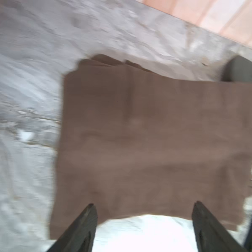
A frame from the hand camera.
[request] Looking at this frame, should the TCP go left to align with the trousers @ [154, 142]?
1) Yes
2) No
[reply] 2) No
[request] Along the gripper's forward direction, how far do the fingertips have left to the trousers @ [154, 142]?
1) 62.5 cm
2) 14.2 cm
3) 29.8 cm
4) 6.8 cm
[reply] 2) 14.2 cm
